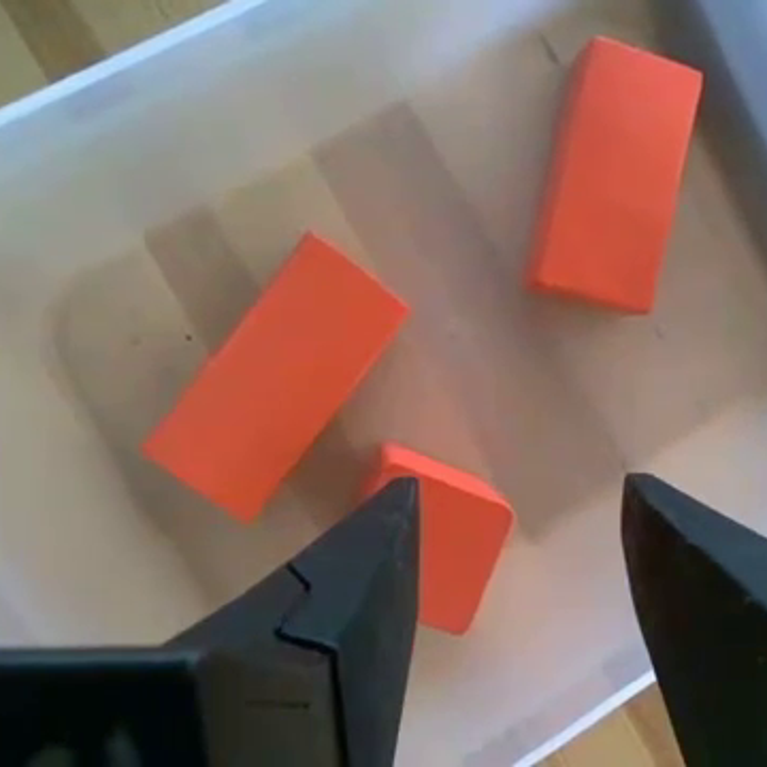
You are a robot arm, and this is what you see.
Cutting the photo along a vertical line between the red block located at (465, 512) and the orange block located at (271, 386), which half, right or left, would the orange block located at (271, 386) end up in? left
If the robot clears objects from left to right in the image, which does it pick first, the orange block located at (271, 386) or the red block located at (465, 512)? the orange block
